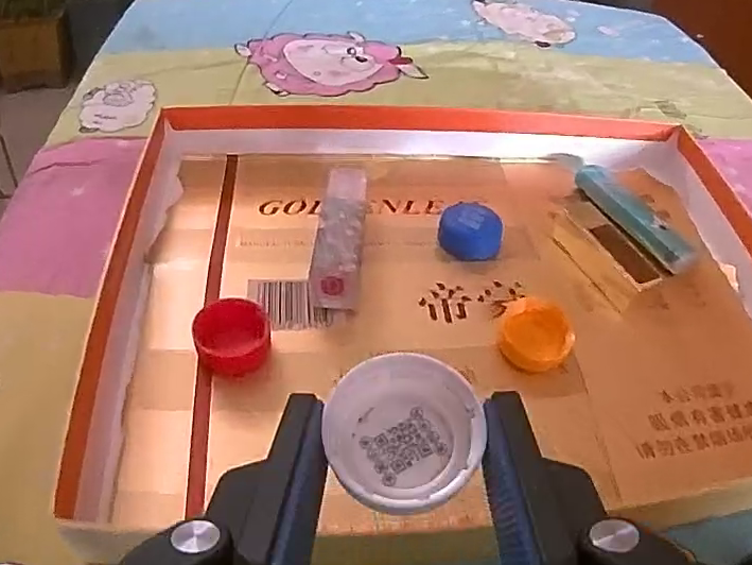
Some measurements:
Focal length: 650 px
Relative to the red cap @ (233, 332), the blue cap @ (469, 232) is on the right in the image.
the white cap @ (404, 423) is the destination; in depth from the camera, the red cap @ (233, 332) goes closer
If the red cap @ (233, 332) were picked up and set down at the white cap @ (404, 423), it would have traveled across the image to the right.
the depth move for the blue cap @ (469, 232) to reach the white cap @ (404, 423), relative to the camera, is closer
The way the blue cap @ (469, 232) must go, vertically in the frame, to land at the white cap @ (404, 423) is down.
